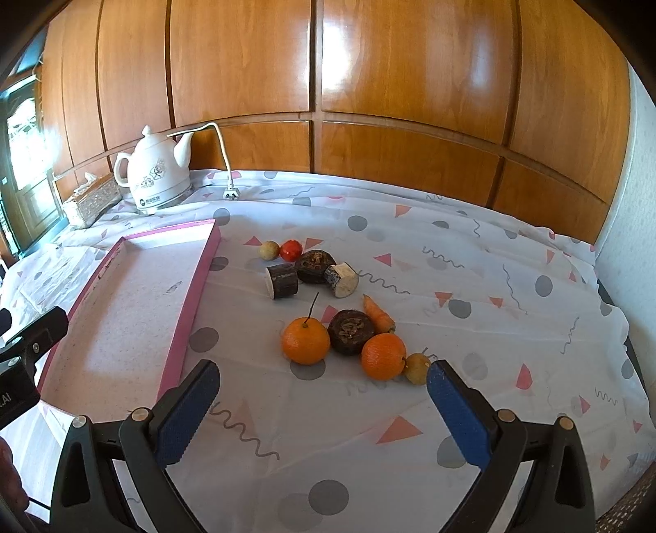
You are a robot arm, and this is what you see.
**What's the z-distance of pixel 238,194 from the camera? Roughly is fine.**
0.45 m.

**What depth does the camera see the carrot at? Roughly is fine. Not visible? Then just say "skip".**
0.23 m.

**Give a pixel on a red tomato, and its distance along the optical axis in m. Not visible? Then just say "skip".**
291,250, 0.30 m

